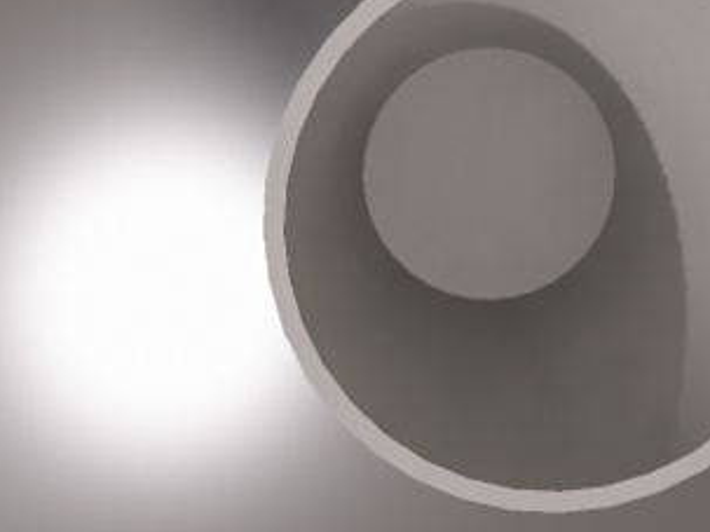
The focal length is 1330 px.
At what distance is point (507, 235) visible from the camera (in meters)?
0.275

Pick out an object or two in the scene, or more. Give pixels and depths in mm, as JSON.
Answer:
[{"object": "cup", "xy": [554, 219], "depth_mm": 274}]

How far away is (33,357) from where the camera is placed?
282 mm

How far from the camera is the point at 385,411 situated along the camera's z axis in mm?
199

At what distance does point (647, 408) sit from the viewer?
0.687ft

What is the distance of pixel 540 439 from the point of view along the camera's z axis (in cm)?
21.0

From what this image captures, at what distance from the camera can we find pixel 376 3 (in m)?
0.182
